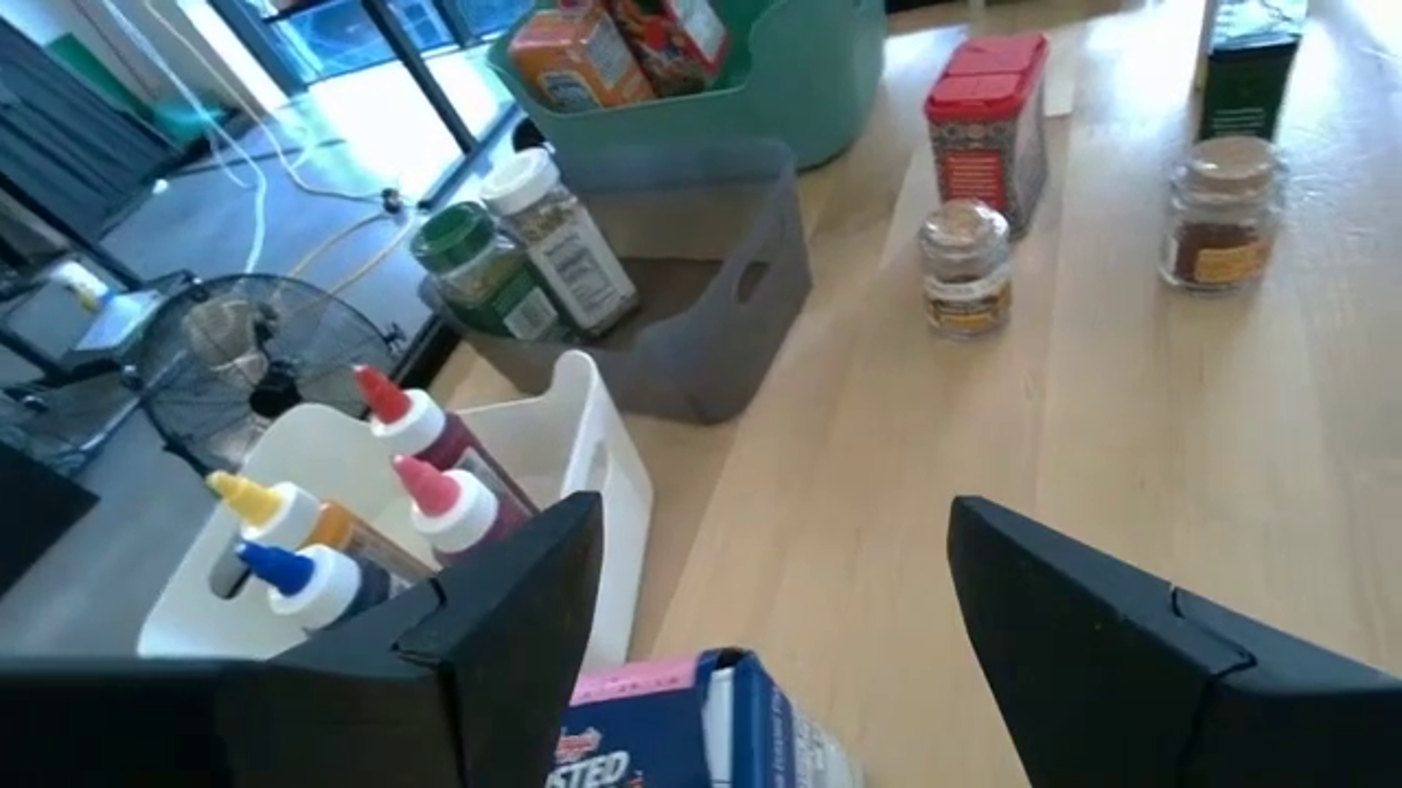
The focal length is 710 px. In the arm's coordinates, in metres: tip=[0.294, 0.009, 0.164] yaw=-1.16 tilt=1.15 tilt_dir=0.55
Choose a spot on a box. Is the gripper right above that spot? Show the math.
Box: pixel (986, 99)
Where the gripper would land: below the image
Error right in the image ≈ 0.102 m
Error up in the image ≈ 0.269 m
Image right, in the arm's axes = (cos(yaw), sin(yaw)) = (cos(-1.16), sin(-1.16)) = (0.399, -0.917)
Image up, in the arm's axes = (-sin(yaw), cos(yaw)) = (0.917, 0.399)
Move = error right * image right + error up * image up = 0.102 * (0.399, -0.917) + 0.269 * (0.917, 0.399) = (0.287, 0.014) m
Target = tip + move = (0.294, 0.009) + (0.287, 0.014) = (0.581, 0.023) m
Distance to move = sqrt(0.287^2 + 0.014^2) = 0.287 m
Lined up (within 0.02 m)? 0.287 >= 0.02, so no
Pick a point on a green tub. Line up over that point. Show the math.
Green tub: pixel (791, 95)
Where the gripper would land: below the image
Error right in the image ≈ 0.015 m
Error up in the image ≈ 0.380 m
Image right, in the arm's axes = (cos(yaw), sin(yaw)) = (cos(-1.16), sin(-1.16)) = (0.399, -0.917)
Image up, in the arm's axes = (-sin(yaw), cos(yaw)) = (0.917, 0.399)
Move = error right * image right + error up * image up = 0.015 * (0.399, -0.917) + 0.380 * (0.917, 0.399) = (0.354, 0.138) m
Target = tip + move = (0.294, 0.009) + (0.354, 0.138) = (0.648, 0.147) m
Distance to move = sqrt(0.354^2 + 0.138^2) = 0.380 m
Lined up before the move (within 0.02 m)? 0.380 >= 0.02, so no
